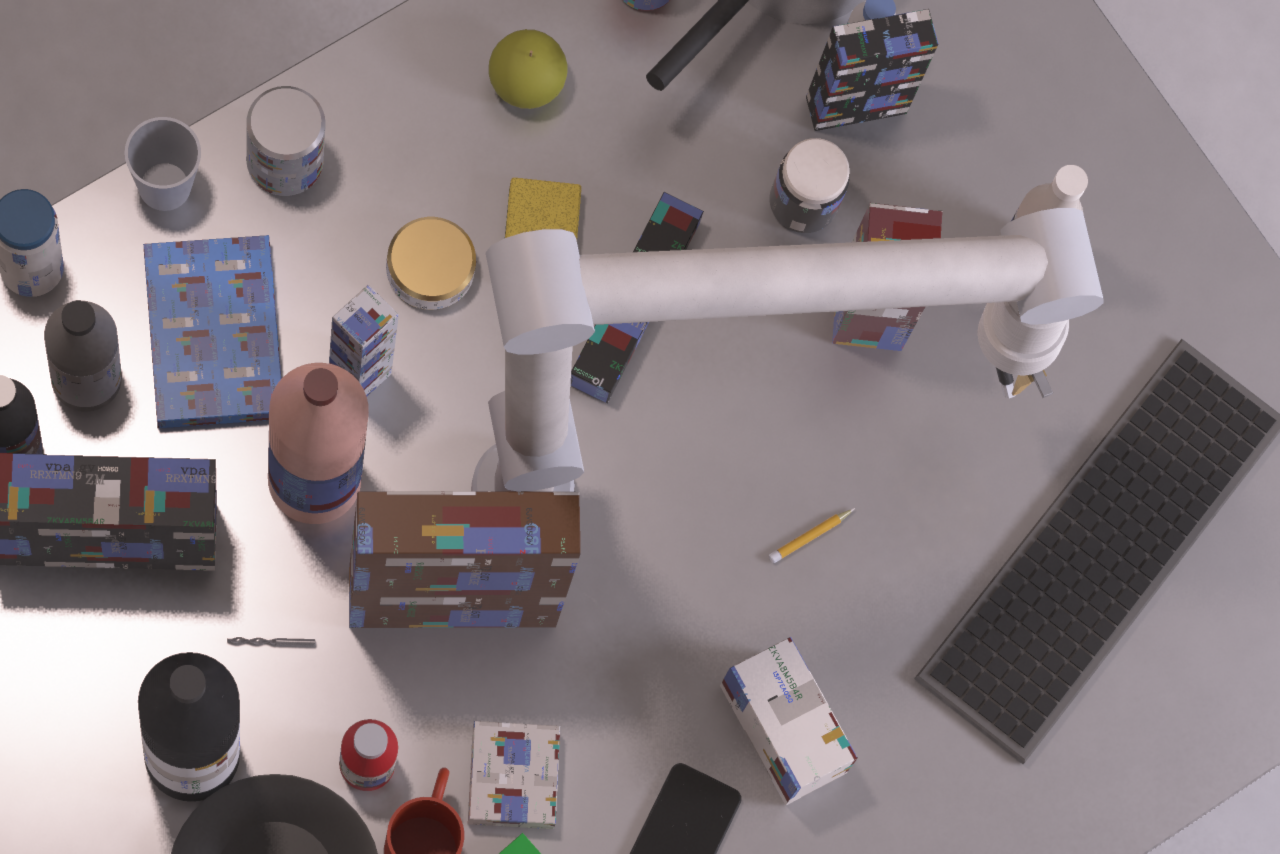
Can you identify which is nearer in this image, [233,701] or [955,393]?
[233,701]

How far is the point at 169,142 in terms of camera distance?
374.4 cm

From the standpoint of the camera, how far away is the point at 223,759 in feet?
11.464

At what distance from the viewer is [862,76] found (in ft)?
12.263

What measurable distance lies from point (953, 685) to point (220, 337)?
764mm

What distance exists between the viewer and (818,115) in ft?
12.569

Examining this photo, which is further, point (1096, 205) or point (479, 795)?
point (1096, 205)

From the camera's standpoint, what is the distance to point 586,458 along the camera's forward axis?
12.299 feet

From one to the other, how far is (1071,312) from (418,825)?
784 millimetres

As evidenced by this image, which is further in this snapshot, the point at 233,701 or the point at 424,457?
the point at 424,457

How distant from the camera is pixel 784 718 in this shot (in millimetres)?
3617

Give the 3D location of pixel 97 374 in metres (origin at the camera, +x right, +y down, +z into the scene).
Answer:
(-0.497, -0.048, 3.611)

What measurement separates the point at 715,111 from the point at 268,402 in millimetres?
533

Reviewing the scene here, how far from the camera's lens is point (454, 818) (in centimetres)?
356.4

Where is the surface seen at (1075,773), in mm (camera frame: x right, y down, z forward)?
(410, 326, 3710)

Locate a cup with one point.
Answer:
(163, 161)

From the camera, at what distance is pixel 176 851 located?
3590 millimetres

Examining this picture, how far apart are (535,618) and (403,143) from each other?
49.7cm
